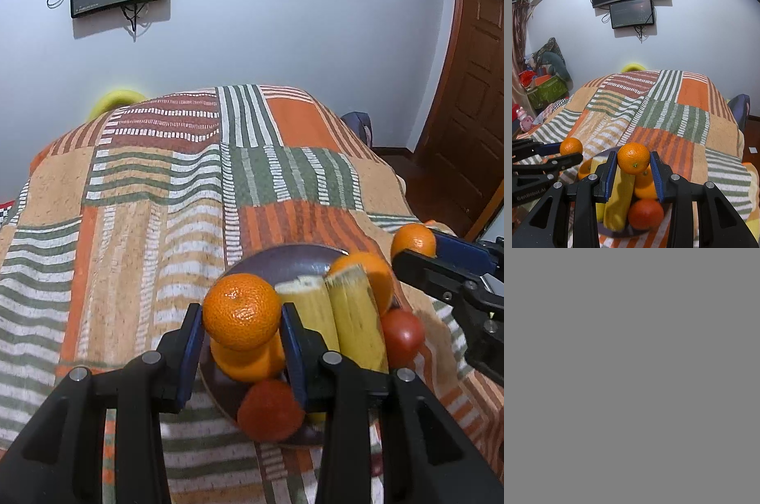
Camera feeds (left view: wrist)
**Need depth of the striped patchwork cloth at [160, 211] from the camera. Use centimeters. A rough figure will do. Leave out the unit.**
30

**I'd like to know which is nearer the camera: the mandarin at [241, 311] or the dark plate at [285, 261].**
mandarin

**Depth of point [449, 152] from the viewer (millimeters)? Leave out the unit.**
1429

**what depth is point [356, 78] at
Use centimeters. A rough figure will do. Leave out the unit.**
118

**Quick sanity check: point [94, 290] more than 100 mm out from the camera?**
yep

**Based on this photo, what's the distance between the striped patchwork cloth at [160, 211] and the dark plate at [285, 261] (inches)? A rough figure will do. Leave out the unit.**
7

